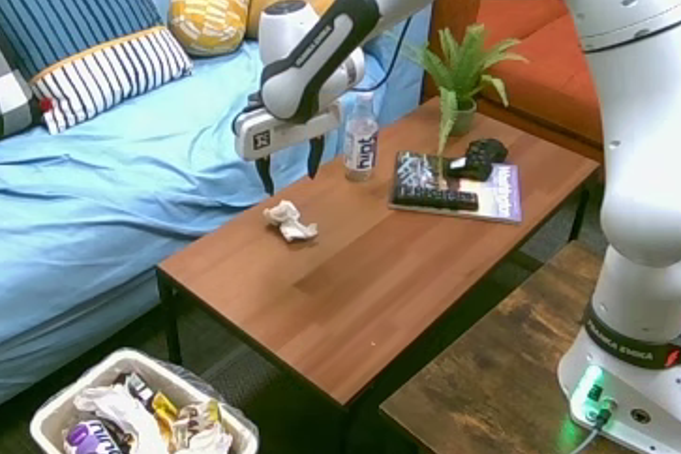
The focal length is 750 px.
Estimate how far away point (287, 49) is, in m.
1.147
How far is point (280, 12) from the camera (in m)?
1.128
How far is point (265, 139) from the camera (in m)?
1.247
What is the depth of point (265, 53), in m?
1.161
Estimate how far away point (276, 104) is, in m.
1.068
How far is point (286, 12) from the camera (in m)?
1.127
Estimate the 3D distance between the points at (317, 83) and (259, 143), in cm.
24.8
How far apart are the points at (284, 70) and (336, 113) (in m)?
0.271
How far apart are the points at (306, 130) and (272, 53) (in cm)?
17.9
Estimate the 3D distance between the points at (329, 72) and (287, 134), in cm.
27.4
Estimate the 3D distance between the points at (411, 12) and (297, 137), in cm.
38.6
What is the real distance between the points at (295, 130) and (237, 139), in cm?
10.3
